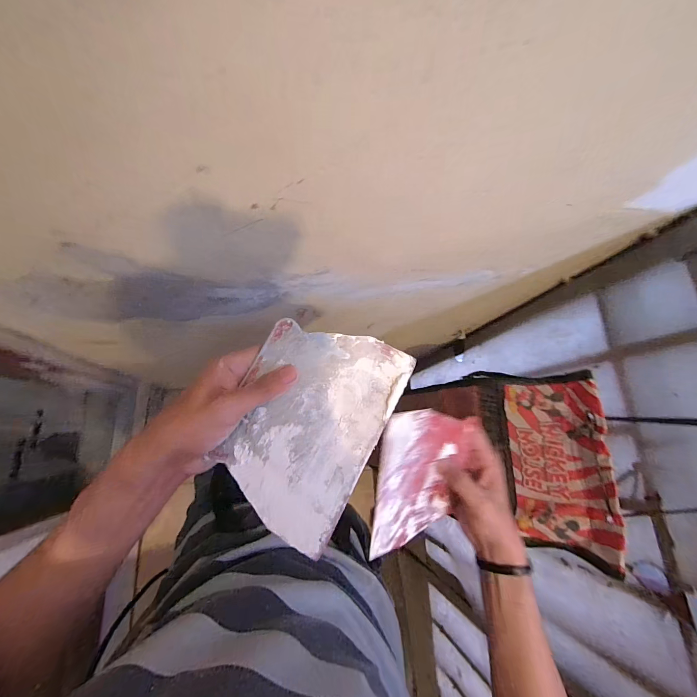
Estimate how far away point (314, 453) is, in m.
0.272
